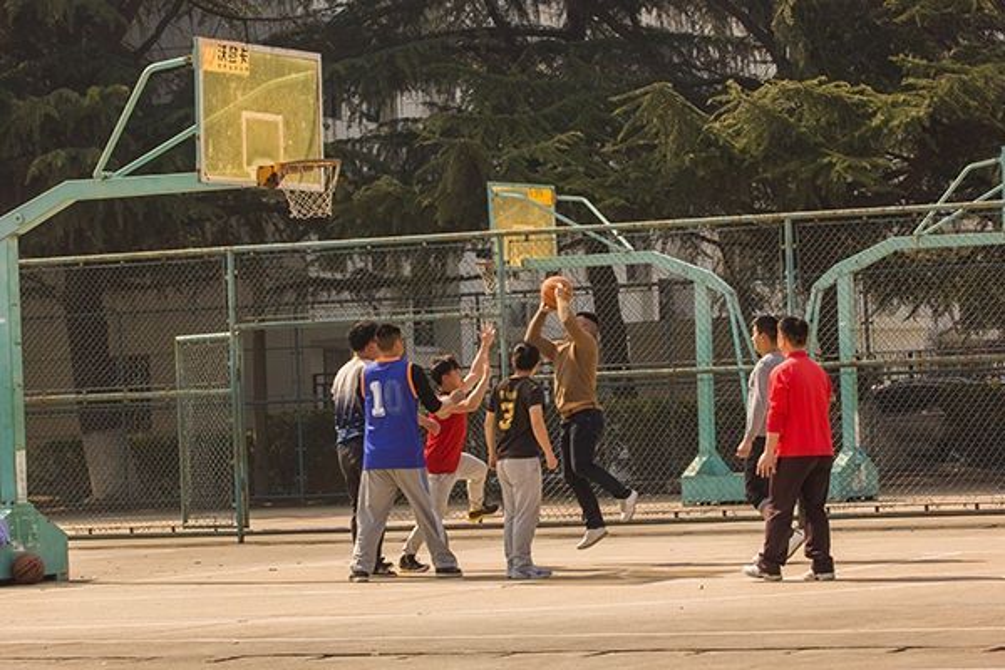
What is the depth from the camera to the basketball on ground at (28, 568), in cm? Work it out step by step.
Edges: (10, 568), (45, 568)
Actual size parallel to the image plane ≈ 27.2 cm
Size in pixels = 45 - 10 = 35 px
Focal length ≈ 2340 px
Distance = focal length × actual size / size in pixels = 2340 × 27.2 / 35 = 1818.5 cm
